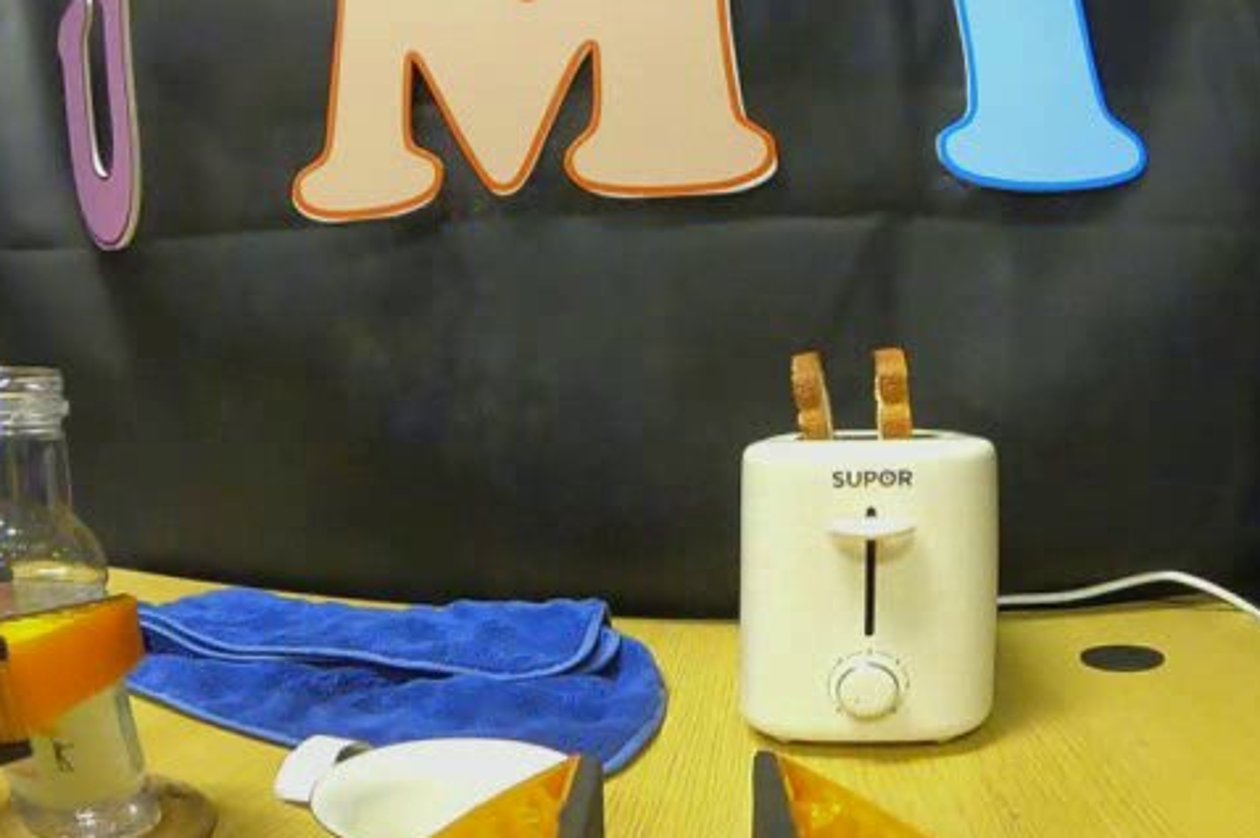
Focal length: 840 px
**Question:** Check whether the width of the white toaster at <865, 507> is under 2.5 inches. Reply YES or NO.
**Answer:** NO

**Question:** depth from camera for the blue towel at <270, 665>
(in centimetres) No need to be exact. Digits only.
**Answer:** 44

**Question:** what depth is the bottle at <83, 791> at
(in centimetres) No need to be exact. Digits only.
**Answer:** 22

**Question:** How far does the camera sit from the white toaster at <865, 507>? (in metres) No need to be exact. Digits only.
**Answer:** 0.38

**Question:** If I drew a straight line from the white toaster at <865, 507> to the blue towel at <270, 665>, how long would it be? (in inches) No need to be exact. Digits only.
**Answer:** 14

